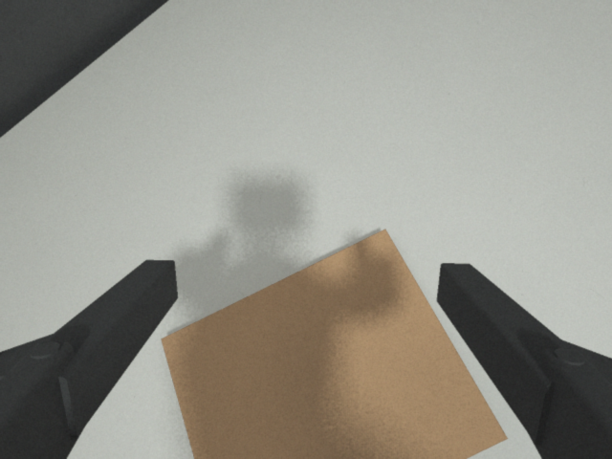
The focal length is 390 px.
Camera-wise, the box @ (330, 369) or pixel (13, 62), which is closer? The box @ (330, 369).
Camera-wise, pixel (560, 295) or pixel (173, 42), which is closer? Pixel (560, 295).
Camera-wise, pixel (476, 108) or pixel (562, 245), which is closer? Pixel (562, 245).
